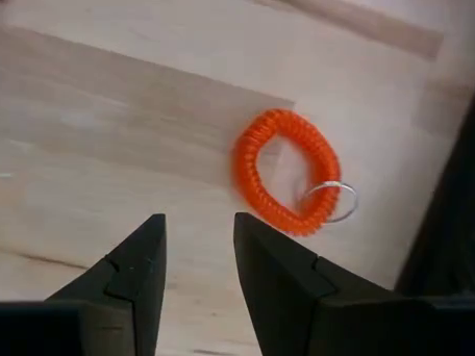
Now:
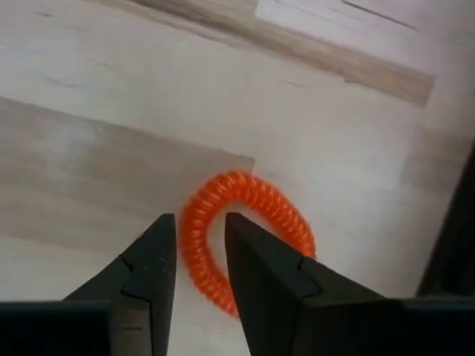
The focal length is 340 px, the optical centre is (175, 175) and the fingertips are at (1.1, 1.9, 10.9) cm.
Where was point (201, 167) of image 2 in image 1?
[252, 105]
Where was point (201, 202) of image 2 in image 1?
[253, 131]
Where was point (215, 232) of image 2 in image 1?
[262, 160]
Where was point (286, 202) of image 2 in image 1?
[320, 133]
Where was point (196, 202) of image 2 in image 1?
[249, 131]
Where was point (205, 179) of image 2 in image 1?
[256, 114]
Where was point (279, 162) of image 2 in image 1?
[314, 104]
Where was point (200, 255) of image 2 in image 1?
[251, 176]
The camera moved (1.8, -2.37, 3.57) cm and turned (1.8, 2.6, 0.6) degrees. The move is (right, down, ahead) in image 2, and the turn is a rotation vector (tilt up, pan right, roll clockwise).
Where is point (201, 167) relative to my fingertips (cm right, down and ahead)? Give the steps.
Same point in image 1: (252, 105)
Lens distortion: small
Corrected for the turn = (252, 105) rotated by (-1.8, -2.6, -0.6) degrees = (235, 116)
Parallax in y = 116 - 167 = -51 px
Pixels from centre = 116 - 175 = -59 px
Depth = (focal length * move down - pixels from centre * move ahead) / parallax = (340 * (-2.37) - (-59) * 3.57) / (-51) = (-805.8 - (-210.63)) / (-51) = -595.17 / (-51) = 11.7 cm
Right of the camera = (x - centre x) * depth / focal length = (201 - 175) * 11.7 / 340 = 0.9 cm
Down from the camera = (y - centre y) * depth / focal length = (167 - 175) * 11.7 / 340 = -0.3 cm
From the fingertips = (right, down, depth) - fingertips = (0.9, -0.3, 11.7) - (1.1, 1.9, 10.9) = (-0.2, -2.2, 0.8) cm
Between the fingers? maybe
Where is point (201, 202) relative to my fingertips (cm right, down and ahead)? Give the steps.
Same point in image 1: (253, 131)
Lens distortion: small
Corrected for the turn = (253, 131) rotated by (-1.8, -2.6, -0.6) degrees = (236, 141)
Parallax in y = 141 - 202 = -61 px
Pixels from centre = 141 - 175 = -34 px
Depth = (focal length * move down - pixels from centre * move ahead) / parallax = (340 * (-2.37) - (-34) * 3.57) / (-61) = (-805.8 - (-121.38)) / (-61) = -684.42 / (-61) = 11.2 cm
Right of the camera = (x - centre x) * depth / focal length = (201 - 175) * 11.2 / 340 = 0.9 cm
Down from the camera = (y - centre y) * depth / focal length = (202 - 175) * 11.2 / 340 = 0.9 cm
From the fingertips = (right, down, depth) - fingertips = (0.9, 0.9, 11.2) - (1.1, 1.9, 10.9) = (-0.2, -1.0, 0.3) cm
Between the fingers? maybe
